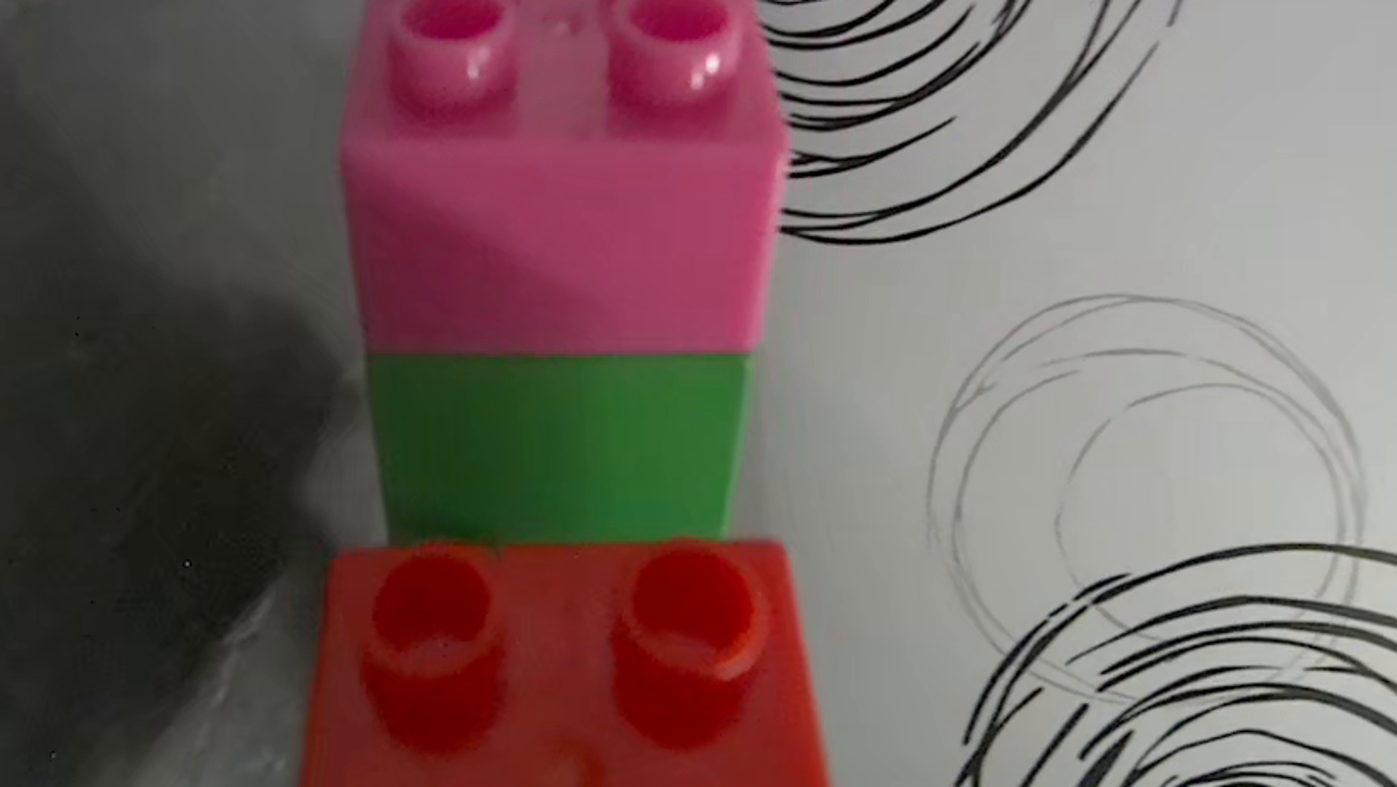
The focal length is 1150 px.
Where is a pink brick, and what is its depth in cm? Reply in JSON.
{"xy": [568, 141], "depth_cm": 7.8}
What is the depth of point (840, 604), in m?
0.633
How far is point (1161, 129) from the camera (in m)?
0.519
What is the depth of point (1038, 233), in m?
0.547
